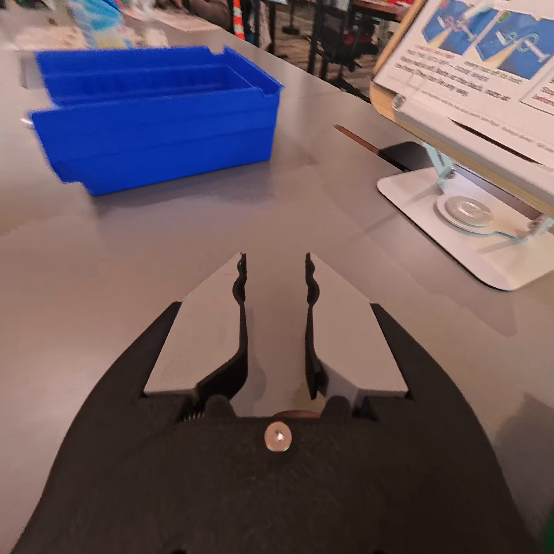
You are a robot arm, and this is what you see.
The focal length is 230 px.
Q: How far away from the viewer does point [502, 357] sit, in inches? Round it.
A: about 8 in
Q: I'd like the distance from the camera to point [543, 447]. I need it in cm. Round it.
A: about 17 cm
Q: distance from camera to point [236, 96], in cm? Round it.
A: about 29 cm
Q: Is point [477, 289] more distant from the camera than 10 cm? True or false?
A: true
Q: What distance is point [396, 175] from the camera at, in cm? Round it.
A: about 38 cm
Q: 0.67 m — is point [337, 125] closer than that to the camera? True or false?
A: true
